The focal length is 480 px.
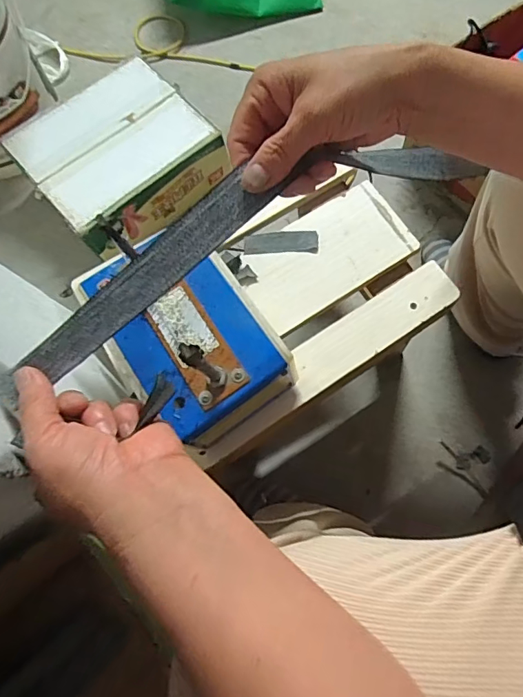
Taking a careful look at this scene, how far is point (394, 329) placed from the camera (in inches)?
20.90

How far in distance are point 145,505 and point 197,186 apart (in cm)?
69.7

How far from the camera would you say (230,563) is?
0.268 meters

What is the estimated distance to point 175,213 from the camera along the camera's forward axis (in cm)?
87.8

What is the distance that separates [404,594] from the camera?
1.074 ft

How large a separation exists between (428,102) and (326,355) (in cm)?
30.1

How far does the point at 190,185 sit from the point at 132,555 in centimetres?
71.0

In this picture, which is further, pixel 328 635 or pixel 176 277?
pixel 176 277

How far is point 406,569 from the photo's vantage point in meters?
0.345

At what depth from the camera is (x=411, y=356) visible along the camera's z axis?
2.602 ft

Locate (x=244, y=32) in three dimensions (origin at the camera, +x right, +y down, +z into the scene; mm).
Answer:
(-38, -698, 995)

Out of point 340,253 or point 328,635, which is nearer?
point 328,635

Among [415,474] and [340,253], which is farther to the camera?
[415,474]

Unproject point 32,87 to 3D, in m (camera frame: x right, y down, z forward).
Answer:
(-0.405, -0.469, 0.863)

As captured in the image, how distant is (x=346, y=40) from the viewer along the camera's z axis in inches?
38.83

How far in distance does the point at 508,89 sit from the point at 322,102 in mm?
124

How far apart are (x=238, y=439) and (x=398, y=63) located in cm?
38.6

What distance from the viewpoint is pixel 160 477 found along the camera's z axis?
11.25 inches

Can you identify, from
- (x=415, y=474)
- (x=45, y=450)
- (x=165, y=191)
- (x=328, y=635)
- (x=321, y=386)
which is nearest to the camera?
(x=328, y=635)

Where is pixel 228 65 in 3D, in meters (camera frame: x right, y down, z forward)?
(-0.069, -0.601, 0.967)

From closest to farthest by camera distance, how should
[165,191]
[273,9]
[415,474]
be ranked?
[415,474] → [165,191] → [273,9]

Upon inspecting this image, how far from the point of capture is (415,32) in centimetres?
94.8

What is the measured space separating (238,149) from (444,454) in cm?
61.6
